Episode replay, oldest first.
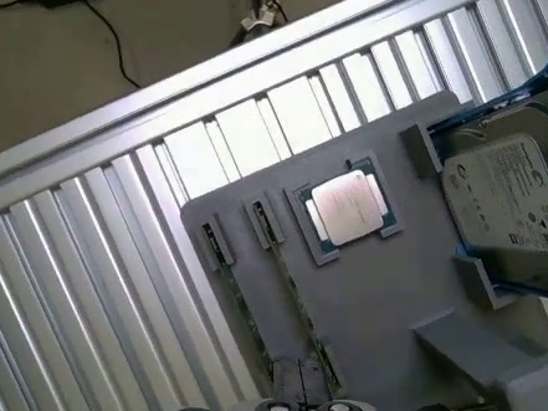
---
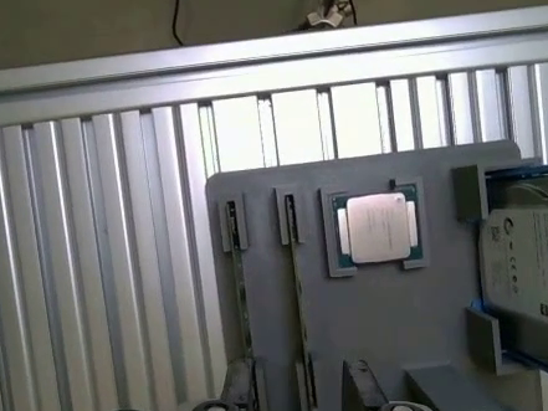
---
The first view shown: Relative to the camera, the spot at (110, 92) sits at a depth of 121.0 centimetres.
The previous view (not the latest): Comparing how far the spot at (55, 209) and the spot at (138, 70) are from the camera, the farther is the spot at (138, 70).
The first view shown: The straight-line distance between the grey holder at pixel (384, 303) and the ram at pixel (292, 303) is 6.4 centimetres.
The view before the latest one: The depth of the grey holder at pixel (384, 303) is 33.9 centimetres.
